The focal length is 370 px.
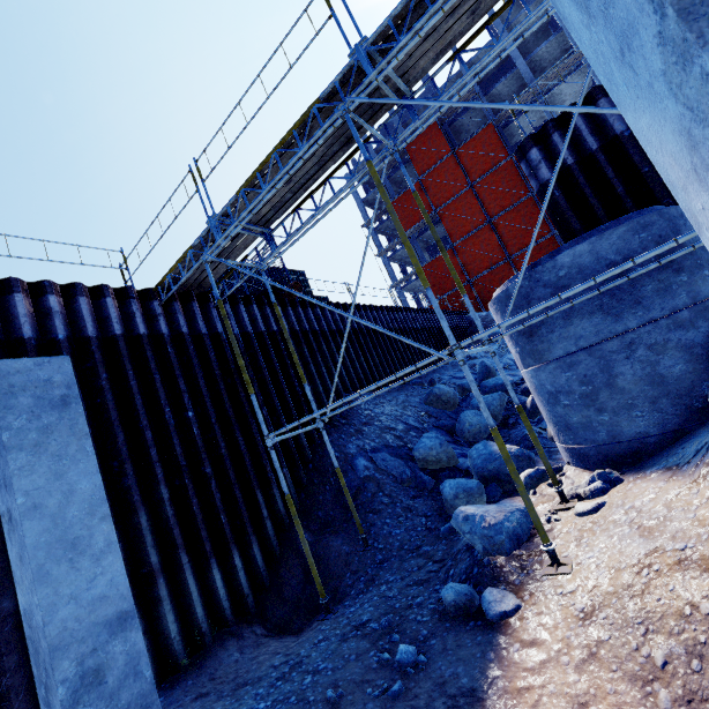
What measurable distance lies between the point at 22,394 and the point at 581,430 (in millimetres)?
7357

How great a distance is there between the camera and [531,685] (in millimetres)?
3201

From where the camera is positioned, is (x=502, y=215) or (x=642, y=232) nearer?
(x=642, y=232)

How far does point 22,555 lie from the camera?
3005 mm

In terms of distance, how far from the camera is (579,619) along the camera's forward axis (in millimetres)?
3456

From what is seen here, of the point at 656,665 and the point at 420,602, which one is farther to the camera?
the point at 420,602

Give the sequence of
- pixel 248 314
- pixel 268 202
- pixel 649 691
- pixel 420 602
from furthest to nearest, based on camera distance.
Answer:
pixel 248 314
pixel 268 202
pixel 420 602
pixel 649 691

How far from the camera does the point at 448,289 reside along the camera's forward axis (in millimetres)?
36988

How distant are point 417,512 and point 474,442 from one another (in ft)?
12.7

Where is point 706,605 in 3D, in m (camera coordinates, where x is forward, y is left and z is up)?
(2.75, -2.62, -1.87)

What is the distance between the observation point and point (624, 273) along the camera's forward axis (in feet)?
17.9

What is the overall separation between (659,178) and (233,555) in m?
12.0

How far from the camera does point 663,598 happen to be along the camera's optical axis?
302 cm

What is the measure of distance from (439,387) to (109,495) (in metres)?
9.82

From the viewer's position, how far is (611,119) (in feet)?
26.7

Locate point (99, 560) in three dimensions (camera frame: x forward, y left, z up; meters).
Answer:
(3.23, 2.23, -1.80)

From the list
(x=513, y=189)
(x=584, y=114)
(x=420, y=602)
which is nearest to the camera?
(x=420, y=602)

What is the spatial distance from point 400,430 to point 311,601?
17.6 ft

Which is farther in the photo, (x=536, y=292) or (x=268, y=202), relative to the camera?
(x=268, y=202)

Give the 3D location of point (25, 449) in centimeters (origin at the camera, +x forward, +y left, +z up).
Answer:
(317, 282, -82)

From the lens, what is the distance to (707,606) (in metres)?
2.74

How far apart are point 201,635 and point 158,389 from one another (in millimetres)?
4779

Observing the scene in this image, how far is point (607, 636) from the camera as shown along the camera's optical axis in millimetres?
3136
